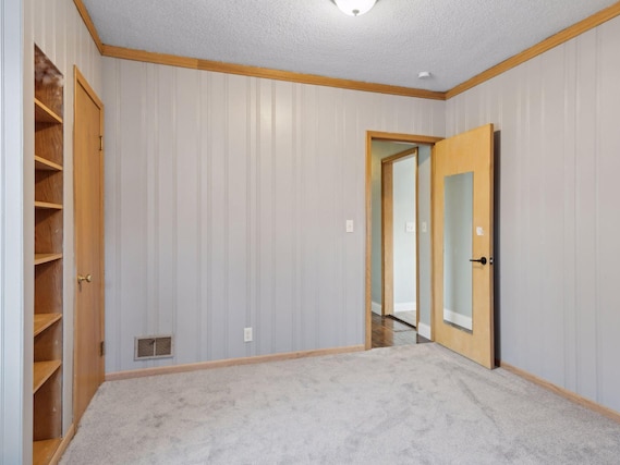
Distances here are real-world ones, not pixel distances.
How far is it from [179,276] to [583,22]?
11.0ft

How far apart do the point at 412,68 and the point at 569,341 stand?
2411mm

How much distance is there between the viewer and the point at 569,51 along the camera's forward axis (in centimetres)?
255

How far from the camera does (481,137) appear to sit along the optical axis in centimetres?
315

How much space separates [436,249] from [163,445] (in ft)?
9.30

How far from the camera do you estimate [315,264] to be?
343 cm

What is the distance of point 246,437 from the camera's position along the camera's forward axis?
6.94 feet

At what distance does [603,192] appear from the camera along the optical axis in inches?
92.2

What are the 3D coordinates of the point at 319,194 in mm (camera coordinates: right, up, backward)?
(90, 343, -3444)

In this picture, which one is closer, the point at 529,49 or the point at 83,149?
the point at 83,149

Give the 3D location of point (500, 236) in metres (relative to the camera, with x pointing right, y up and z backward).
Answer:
(1.60, -0.04, -3.17)

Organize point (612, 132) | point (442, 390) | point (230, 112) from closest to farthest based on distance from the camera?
point (612, 132)
point (442, 390)
point (230, 112)

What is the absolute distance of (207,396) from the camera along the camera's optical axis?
8.59 ft

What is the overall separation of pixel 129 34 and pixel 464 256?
10.5 ft

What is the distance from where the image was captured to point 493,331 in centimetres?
312

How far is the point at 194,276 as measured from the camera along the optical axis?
311 cm

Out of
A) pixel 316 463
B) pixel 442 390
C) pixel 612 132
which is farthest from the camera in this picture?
pixel 442 390

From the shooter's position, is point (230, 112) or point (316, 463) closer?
point (316, 463)

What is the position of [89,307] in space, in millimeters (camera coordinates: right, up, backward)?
(-1447, -495, -2562)

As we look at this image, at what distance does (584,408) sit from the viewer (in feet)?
7.91

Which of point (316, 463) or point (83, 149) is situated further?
point (83, 149)

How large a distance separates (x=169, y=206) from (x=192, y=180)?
275mm

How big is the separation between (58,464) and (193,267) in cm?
151
